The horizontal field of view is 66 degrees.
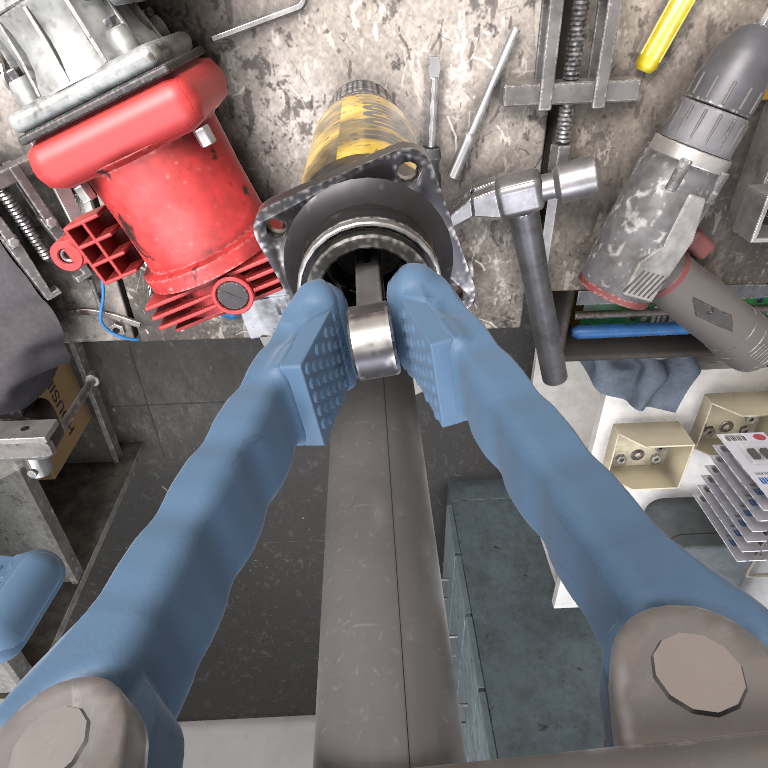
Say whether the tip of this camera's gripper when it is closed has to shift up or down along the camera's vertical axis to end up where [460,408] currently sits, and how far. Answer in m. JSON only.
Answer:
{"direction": "down", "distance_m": 0.025}

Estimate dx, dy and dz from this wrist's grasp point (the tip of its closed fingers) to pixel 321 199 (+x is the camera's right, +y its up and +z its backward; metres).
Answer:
(-0.017, 0.042, -0.017)

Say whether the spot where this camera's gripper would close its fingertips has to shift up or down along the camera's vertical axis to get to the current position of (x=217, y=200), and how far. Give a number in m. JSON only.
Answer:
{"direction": "up", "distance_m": 0.093}

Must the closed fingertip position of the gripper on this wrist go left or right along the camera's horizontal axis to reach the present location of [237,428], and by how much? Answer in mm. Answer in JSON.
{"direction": "left", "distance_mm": 28}

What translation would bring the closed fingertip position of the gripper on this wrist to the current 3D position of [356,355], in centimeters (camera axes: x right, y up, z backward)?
(-0.4, -1.1, 1.9)

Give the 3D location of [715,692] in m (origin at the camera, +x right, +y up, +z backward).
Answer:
(0.035, -0.033, -0.063)

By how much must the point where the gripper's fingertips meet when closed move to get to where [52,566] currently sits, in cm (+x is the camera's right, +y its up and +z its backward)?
(-10.0, -7.6, -0.8)

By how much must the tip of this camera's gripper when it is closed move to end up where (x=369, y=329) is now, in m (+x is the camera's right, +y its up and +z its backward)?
(-0.001, -0.004, 0.020)

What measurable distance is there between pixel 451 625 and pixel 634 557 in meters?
1.716

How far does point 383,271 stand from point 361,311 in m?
0.074

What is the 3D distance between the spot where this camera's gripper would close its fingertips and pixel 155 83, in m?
0.228

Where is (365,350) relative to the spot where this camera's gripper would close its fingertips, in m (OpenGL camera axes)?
(-0.002, -0.010, 0.020)

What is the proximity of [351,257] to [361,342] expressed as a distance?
7.9 cm

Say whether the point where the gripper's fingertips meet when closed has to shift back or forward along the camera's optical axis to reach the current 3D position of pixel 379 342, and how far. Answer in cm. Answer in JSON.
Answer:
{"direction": "back", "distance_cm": 2.0}

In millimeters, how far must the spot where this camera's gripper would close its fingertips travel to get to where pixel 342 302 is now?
16

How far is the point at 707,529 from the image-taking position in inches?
39.92

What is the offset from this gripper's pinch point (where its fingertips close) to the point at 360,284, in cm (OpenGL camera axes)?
(-0.4, 1.2, -0.7)

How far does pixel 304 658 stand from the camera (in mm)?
2247

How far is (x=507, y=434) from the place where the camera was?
4.35 inches

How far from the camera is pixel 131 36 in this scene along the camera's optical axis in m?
0.305
